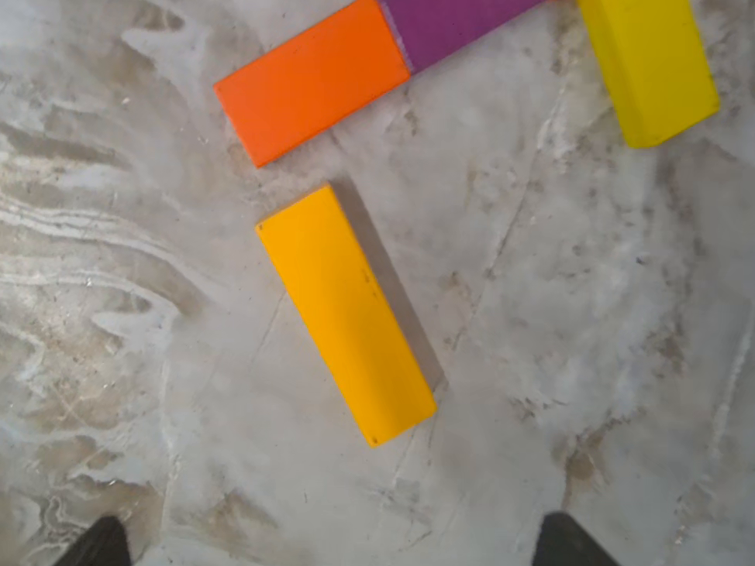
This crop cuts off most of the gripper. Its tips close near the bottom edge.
Check whether the yellow block seen at (307, 234) lies right of the TCP. (Y/N)
N
How much does the wrist need to advance for the fingertips to be even with the yellow block seen at (307, 234)?
101 mm
